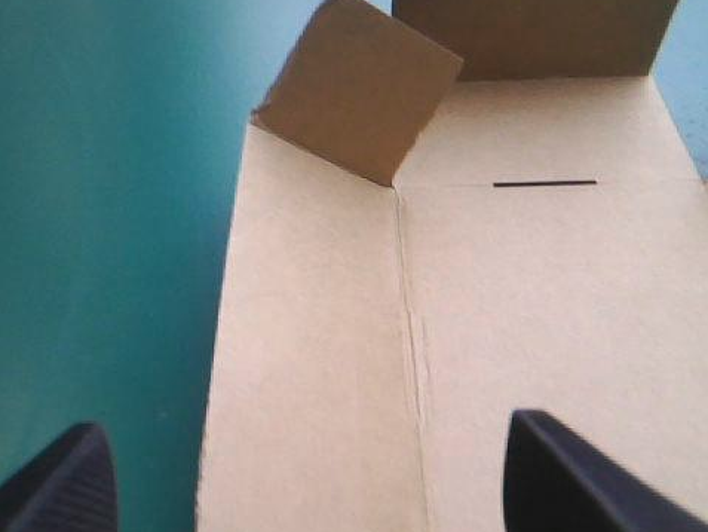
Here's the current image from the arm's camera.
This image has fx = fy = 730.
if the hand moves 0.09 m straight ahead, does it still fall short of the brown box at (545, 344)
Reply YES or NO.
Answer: YES
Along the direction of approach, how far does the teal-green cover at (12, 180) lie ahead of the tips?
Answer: approx. 34.6 cm
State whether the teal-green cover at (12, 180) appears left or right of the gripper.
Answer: left
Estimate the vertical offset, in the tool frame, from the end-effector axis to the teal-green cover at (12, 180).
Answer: down by 3.3 cm
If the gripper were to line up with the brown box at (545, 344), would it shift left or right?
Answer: right
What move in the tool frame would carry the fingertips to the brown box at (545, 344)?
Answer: right by 11.7 cm, then down by 8.3 cm, then forward by 21.6 cm
